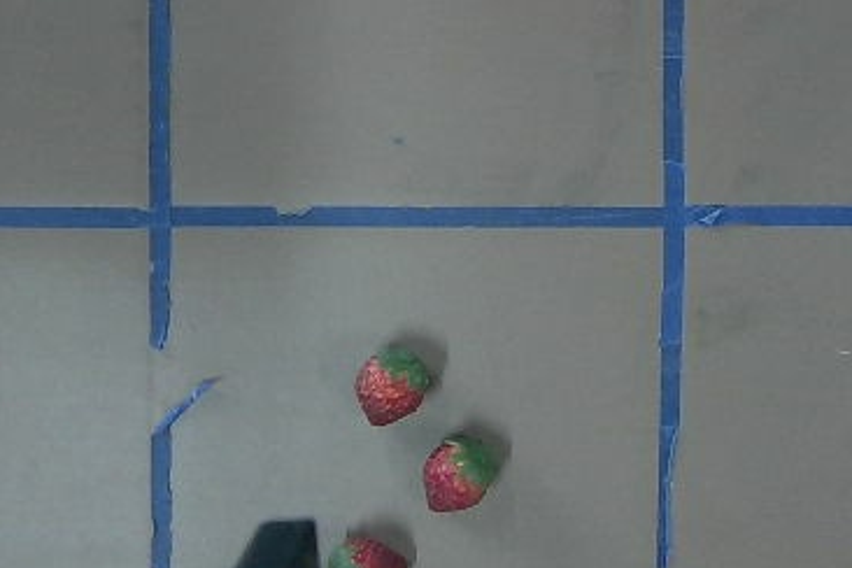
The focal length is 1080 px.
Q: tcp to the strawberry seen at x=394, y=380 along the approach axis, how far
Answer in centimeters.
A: 32 cm
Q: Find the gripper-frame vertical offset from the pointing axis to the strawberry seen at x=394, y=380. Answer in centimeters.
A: down: 8 cm
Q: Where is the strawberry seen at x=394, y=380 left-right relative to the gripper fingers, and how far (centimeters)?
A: left: 9 cm
